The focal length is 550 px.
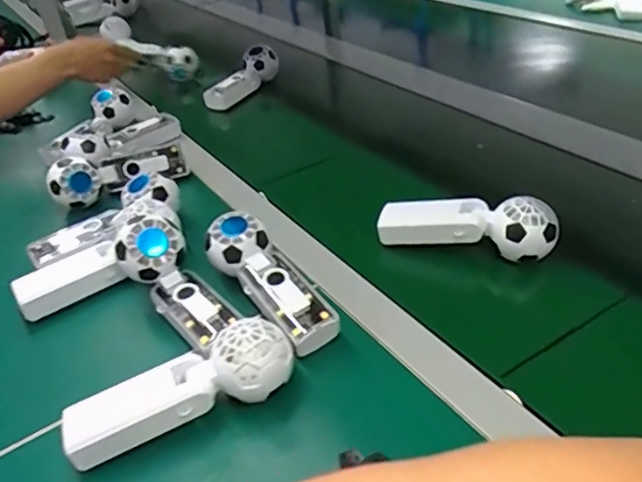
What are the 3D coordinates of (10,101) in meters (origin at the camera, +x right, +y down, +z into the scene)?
(-0.538, -0.242, 0.952)

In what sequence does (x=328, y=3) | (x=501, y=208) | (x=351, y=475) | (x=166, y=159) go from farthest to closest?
(x=328, y=3)
(x=166, y=159)
(x=501, y=208)
(x=351, y=475)

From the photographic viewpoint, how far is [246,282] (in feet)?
1.67

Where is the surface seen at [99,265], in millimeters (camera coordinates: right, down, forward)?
(-225, 25, 557)

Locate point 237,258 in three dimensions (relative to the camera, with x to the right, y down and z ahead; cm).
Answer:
(-8.0, 1.7, 52.6)

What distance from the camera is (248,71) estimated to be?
3.169 feet

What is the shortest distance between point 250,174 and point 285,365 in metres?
0.70

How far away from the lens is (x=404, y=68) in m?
1.75

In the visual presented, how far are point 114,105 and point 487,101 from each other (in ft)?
4.05

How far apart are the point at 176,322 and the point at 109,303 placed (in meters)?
0.11

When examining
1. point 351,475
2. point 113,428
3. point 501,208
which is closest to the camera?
point 351,475

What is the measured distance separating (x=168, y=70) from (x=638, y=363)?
931 millimetres

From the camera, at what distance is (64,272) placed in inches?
21.88

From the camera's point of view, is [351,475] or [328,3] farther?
[328,3]

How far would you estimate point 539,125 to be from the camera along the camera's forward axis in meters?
1.84

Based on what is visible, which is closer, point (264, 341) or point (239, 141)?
point (264, 341)

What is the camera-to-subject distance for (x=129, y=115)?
2.932 feet

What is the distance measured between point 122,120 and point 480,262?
0.62m

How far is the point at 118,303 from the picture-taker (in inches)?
22.22

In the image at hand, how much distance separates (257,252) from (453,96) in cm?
130.5

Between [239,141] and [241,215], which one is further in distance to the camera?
[239,141]

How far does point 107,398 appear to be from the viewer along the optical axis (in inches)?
16.10

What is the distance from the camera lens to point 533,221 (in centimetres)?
51.4
